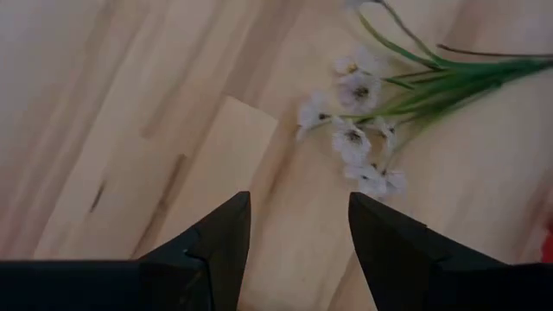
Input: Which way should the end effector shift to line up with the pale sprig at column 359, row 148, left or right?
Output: right
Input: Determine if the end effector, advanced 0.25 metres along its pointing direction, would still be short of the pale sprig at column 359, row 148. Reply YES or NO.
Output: NO
